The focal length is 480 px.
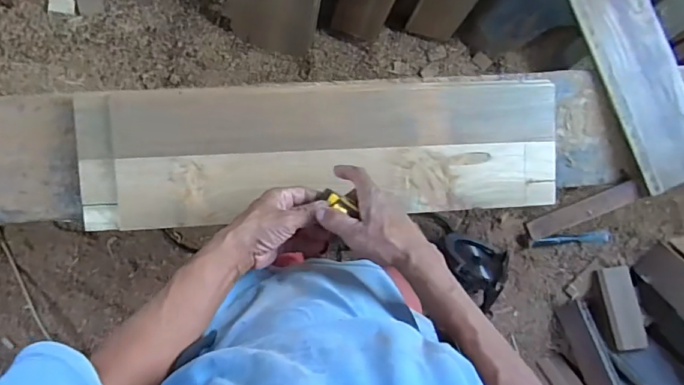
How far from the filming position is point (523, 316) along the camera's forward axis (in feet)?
4.76

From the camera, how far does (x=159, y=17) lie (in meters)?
1.04

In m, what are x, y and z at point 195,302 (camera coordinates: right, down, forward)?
(-0.148, 0.110, 0.482)

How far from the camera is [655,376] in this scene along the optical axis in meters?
1.32

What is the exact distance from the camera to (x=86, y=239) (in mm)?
1257

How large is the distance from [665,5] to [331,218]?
33.44 inches

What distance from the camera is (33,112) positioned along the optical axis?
63.8 centimetres

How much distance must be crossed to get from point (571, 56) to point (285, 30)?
0.68 m

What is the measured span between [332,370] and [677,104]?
2.290 feet

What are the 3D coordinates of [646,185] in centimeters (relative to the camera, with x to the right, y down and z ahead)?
(47.1, -1.1, 74.6)

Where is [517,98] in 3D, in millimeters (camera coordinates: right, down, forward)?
(256, -138, 697)

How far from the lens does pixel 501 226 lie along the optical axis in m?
1.38

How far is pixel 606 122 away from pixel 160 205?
0.69 metres

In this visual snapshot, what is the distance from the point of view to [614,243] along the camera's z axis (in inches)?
54.32

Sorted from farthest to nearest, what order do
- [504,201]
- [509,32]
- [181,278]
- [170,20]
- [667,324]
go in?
[667,324], [509,32], [170,20], [504,201], [181,278]

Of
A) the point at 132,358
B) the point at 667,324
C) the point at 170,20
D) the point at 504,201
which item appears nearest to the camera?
the point at 132,358

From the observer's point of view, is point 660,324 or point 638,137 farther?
point 660,324

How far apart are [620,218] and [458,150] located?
0.93 meters

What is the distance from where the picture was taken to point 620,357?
1.36 m

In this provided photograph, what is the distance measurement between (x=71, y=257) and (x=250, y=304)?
94.7 centimetres

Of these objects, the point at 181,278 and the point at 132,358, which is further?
the point at 181,278

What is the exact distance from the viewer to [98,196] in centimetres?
64.4

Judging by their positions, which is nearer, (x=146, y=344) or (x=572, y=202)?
(x=146, y=344)
